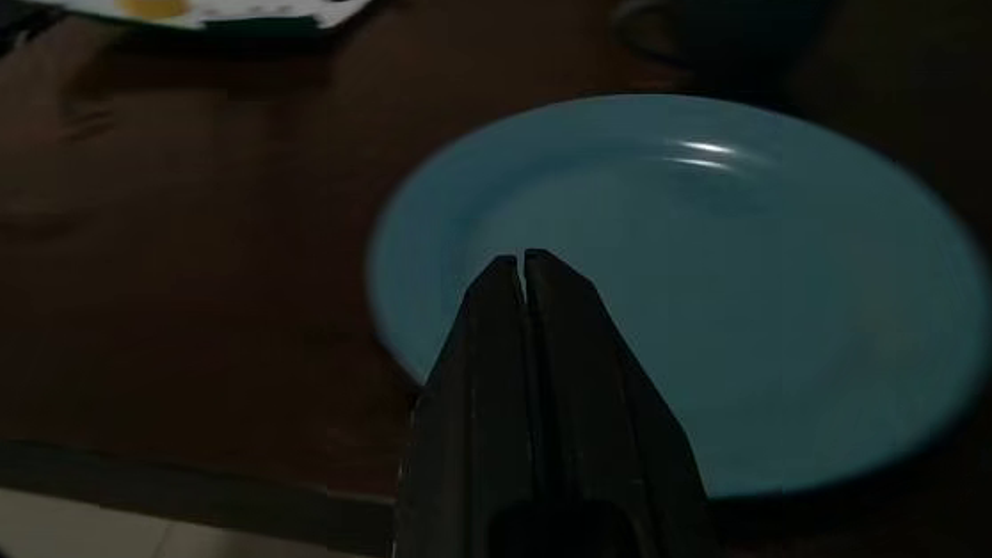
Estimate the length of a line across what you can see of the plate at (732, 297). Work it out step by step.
Real size ≈ 19.6 cm
Opposite edges: (416, 173), (975, 394)
Size in pixels = sqrt((975 - 416)^2 + (394 - 173)^2) = 601 px
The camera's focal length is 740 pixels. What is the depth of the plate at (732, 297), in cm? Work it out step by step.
Distance = focal length * real size / size in pixels = 740 * 19.6 / 601 = 24.1 cm
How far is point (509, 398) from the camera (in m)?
0.074
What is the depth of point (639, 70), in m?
0.394
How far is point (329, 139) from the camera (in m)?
0.375
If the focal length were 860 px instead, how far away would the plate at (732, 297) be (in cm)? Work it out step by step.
Distance = focal length * real size / size in pixels = 860 * 19.6 / 601 = 28.0 cm
